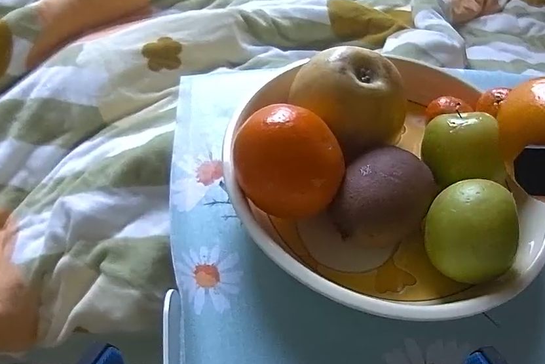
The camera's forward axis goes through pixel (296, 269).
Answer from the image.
If the camera's axes are x right, y down, z forward, what are the coordinates of the green apple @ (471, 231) relative to the camera, in inches? (3.1, 0.0, 6.7)
Estimate the offset from the camera to the kiwi in inches, expressed along x right, y down, z forward. (1.8, -0.8, 7.6)
